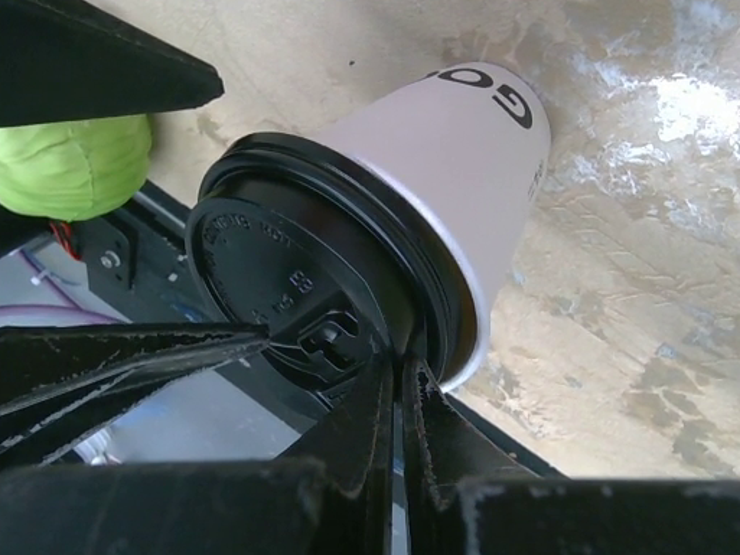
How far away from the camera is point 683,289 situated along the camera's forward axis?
9.06 inches

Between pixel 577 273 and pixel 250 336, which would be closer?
pixel 250 336

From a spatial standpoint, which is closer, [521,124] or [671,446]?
[521,124]

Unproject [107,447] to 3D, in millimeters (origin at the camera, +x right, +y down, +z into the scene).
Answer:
(-283, 184, 620)

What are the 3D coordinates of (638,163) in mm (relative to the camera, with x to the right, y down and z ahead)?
(102, -43, 211)

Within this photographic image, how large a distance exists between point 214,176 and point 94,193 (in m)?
0.184

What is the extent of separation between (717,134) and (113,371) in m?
0.201

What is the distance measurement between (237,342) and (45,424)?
0.151 ft

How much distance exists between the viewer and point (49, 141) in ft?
0.917

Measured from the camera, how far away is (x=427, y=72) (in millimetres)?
234

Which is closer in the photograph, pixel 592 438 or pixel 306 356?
pixel 306 356

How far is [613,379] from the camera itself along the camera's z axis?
27.7cm

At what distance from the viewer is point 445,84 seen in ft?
0.619

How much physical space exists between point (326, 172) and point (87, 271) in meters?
0.416

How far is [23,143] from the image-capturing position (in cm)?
27.8

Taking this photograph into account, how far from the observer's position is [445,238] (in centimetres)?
13.7

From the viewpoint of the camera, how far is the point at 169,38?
29.7 cm

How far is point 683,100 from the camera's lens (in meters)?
0.191

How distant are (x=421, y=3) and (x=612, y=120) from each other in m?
0.085

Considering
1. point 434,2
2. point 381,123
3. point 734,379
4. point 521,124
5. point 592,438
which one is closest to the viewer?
point 381,123

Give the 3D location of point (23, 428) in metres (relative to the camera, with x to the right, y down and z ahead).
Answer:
(-0.077, 0.034, 0.129)

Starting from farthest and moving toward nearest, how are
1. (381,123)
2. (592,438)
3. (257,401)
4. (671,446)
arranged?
(257,401), (592,438), (671,446), (381,123)

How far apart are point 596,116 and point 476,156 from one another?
0.254 feet
